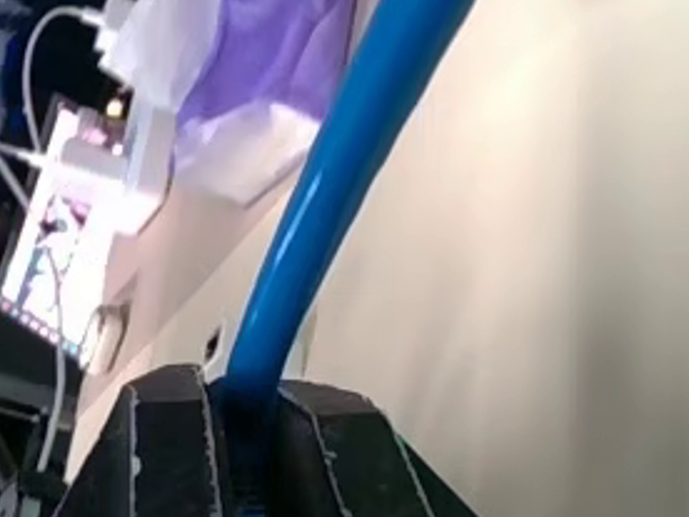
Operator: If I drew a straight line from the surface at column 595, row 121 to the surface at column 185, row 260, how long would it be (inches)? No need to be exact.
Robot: 16
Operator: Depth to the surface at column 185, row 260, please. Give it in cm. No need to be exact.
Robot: 64
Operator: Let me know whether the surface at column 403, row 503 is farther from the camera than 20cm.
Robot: no
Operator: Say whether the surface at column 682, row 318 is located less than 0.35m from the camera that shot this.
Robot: yes
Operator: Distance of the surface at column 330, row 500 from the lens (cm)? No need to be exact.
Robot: 8
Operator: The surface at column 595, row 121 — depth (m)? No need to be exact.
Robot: 0.26
